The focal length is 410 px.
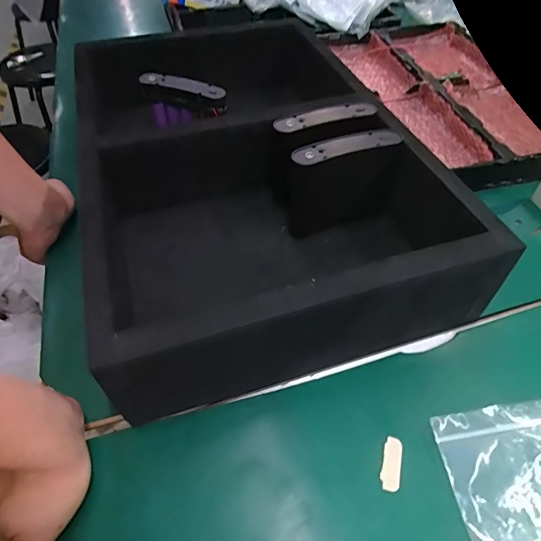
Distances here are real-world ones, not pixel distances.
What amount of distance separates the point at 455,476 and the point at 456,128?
50.1cm

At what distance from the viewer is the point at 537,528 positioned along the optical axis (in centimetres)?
31.7

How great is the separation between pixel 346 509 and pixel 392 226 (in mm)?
304

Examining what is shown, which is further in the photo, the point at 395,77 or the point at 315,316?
the point at 395,77

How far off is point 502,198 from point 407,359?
11.37 inches

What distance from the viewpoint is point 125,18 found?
1296 mm

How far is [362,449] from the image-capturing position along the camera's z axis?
35.3cm

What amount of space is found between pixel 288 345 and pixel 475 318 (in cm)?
21.2

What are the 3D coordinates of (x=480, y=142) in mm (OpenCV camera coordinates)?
(297, -181, 586)

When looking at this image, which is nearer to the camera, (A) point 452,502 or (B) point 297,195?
(A) point 452,502

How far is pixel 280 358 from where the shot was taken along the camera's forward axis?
35.8 centimetres

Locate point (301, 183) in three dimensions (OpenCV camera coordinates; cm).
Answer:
(3.6, -10.1, 48.3)

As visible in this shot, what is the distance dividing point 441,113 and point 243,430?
1.879 ft

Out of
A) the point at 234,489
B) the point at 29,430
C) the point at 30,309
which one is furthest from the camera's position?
the point at 30,309

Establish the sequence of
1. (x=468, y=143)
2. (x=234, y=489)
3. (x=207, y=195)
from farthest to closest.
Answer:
(x=468, y=143)
(x=207, y=195)
(x=234, y=489)

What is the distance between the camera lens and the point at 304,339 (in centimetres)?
34.5

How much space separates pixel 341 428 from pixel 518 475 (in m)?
0.144

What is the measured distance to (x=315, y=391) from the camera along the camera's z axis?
0.382 m

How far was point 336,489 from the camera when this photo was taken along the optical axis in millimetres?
336

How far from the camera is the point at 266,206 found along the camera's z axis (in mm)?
507

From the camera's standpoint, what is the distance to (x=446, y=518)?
1.048ft

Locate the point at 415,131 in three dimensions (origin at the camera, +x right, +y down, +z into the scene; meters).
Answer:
(0.228, -0.218, 0.648)
